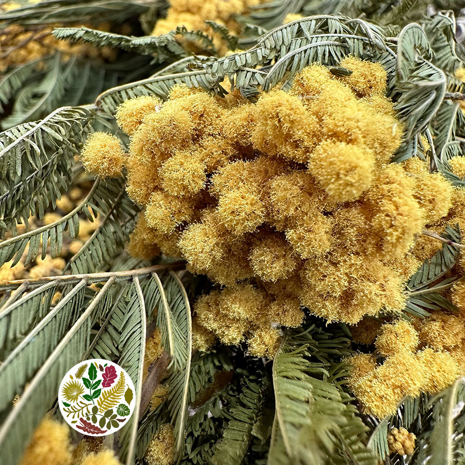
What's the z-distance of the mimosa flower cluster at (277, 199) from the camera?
0.073 metres

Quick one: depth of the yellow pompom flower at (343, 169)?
0.067 metres

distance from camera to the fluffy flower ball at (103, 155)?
0.086 metres

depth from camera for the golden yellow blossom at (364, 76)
0.079 metres

